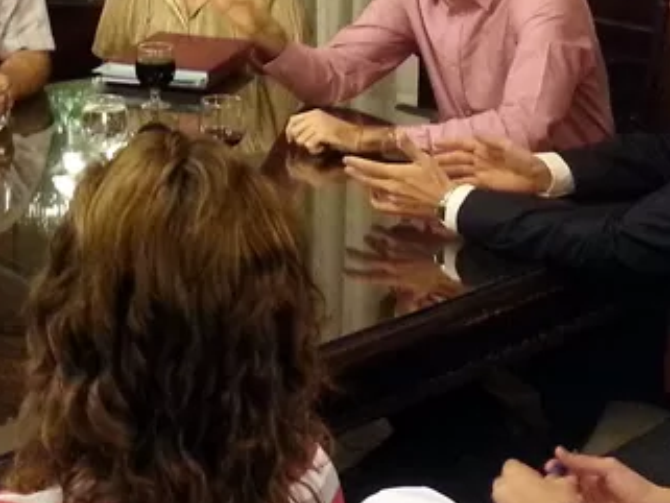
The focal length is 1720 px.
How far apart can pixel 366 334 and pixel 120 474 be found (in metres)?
0.76

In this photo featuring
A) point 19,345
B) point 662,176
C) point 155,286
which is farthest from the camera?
point 662,176

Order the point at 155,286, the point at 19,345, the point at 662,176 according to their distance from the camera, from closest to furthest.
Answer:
1. the point at 155,286
2. the point at 19,345
3. the point at 662,176

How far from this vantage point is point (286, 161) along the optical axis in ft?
8.52

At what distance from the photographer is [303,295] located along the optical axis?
1249 mm

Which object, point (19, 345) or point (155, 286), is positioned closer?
point (155, 286)

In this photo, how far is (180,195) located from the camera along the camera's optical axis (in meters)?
1.20

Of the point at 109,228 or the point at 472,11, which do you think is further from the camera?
the point at 472,11

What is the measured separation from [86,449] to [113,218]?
166 millimetres

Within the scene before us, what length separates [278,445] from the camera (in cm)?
126

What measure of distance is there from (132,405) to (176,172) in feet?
0.55

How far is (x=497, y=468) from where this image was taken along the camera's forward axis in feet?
8.99

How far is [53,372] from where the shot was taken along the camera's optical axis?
48.9 inches

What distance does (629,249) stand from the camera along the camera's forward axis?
2.19 m

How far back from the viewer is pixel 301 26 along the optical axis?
3439mm

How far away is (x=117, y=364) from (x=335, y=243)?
3.44 feet

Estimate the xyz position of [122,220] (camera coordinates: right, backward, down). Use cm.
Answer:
(-15, -119, -2)

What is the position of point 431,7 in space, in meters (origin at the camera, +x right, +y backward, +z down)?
(0.17, -3.06, -0.43)

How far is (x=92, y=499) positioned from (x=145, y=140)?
0.26 meters

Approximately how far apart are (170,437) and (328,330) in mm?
730

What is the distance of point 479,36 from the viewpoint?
9.75 feet

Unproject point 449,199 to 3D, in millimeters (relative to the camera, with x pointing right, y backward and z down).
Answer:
(146, -2286, -68)
